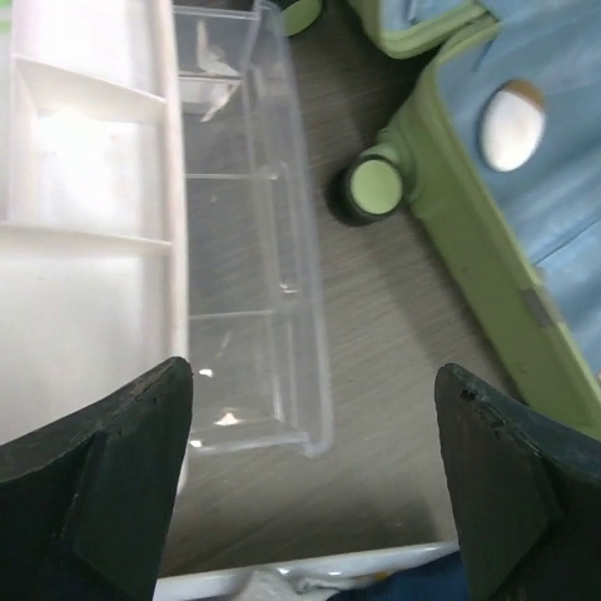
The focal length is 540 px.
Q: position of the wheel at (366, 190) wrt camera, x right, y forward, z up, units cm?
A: (3.8, 44.8, 9.3)
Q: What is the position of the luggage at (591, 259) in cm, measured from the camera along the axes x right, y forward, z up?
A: (28.1, 55.7, 4.6)
